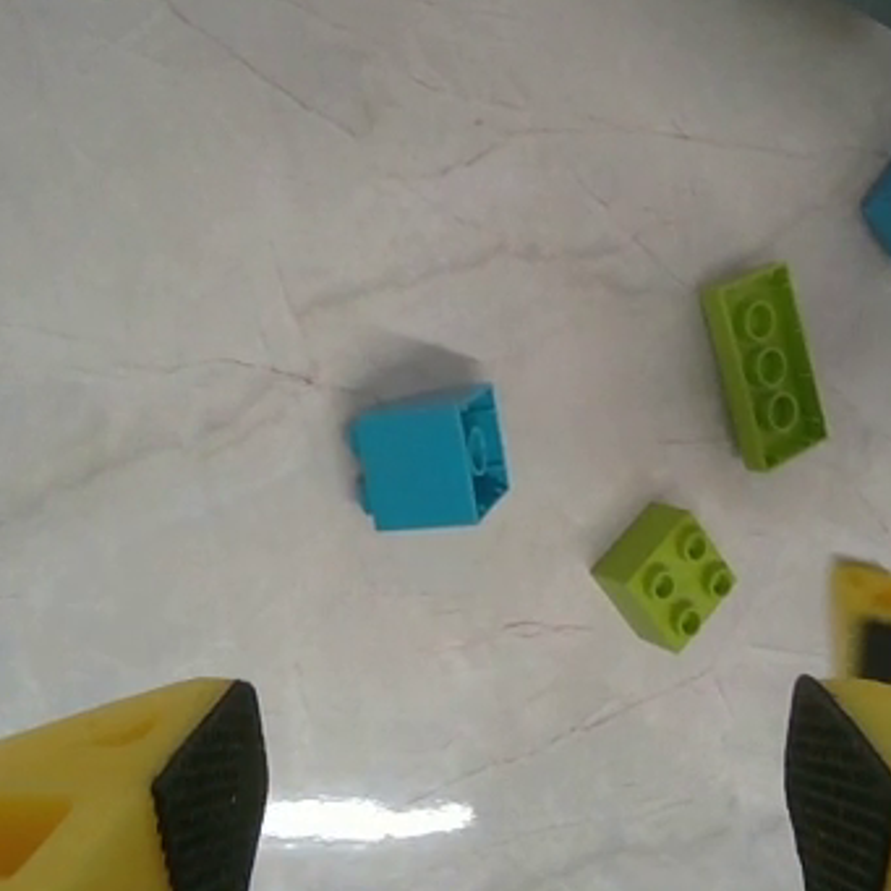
Query: In image terms, which way, left or right, should the gripper shift to go from the small lime brick @ x=664, y=576 over to the light-blue brick @ x=427, y=458?
Result: left
Query: Suppose a straight sweep across the picture passes the light-blue brick @ x=427, y=458 and then the small lime brick @ x=664, y=576. Does it end on the right or left side?
Result: right
